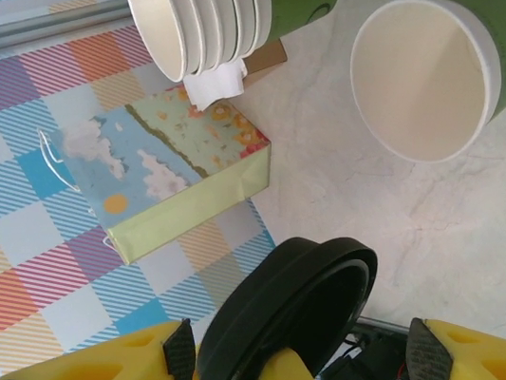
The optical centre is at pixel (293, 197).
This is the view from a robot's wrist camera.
If the gripper's fingertips are the origin and the axes are the camera's (x right, y up, z backward), what are the lid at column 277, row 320's coordinates in cm?
Answer: (-0.6, 0.0, -1.5)
What translation, in cm, carries the fingertip point onto the cup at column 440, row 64? Express it along the camera axes: x right, y up, z backward.
Answer: (9.9, 12.6, -16.0)
